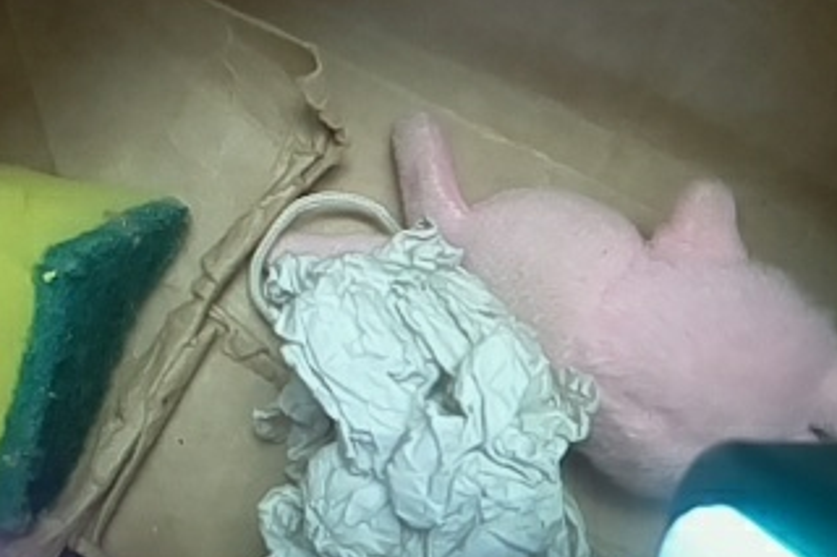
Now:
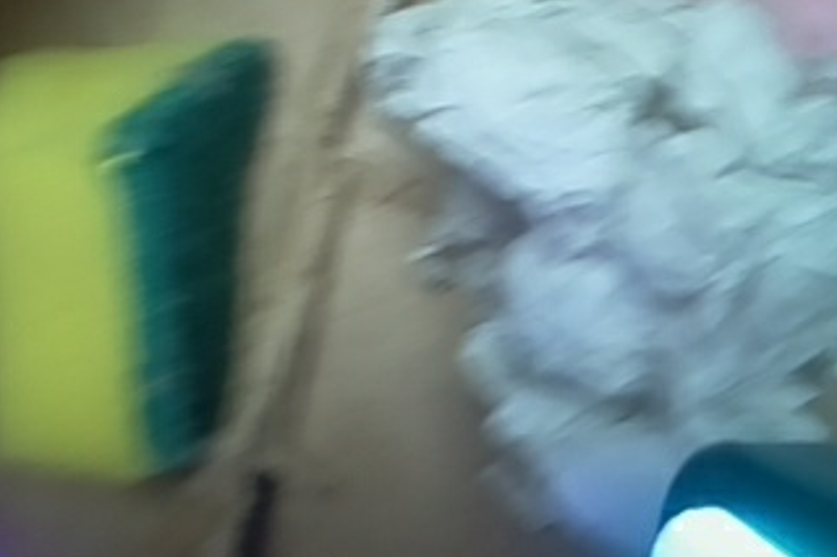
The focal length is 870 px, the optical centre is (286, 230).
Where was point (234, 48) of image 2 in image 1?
[163, 207]
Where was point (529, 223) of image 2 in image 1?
[335, 436]
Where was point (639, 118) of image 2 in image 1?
[424, 392]
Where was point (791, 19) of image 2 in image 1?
[560, 337]
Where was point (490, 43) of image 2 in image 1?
[339, 308]
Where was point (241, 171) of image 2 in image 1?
[135, 309]
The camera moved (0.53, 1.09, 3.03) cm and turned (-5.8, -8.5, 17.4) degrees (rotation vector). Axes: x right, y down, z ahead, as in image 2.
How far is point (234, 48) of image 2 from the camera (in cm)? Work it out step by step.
Same point in image 1: (163, 207)
Lens distortion: small
Without the rotation = (163, 207) rotated by (5.8, 8.5, -17.4) degrees = (276, 139)
Disparity in y = 139 - 48 = 91 px
Pixels from centre = 139 - 230 = -91 px
Depth = (focal length · move down - pixels from centre · move ahead) / disparity = (870 · 1.09 - (-91) · 3.03) / 91 = (948.3 - (-275.73)) / 91 = 1224.03 / 91 = 13.5 cm
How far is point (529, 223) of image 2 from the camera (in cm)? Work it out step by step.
Same point in image 1: (335, 436)
Lens distortion: small
Without the rotation = (335, 436) rotated by (5.8, 8.5, -17.4) degrees = (510, 306)
Disparity in y = 306 - 223 = 83 px
Pixels from centre = 306 - 230 = 76 px
Depth = (focal length · move down - pixels from centre · move ahead) / disparity = (870 · 1.09 - 76 · 3.03) / 83 = (948.3 - 230.28) / 83 = 718.02 / 83 = 8.7 cm
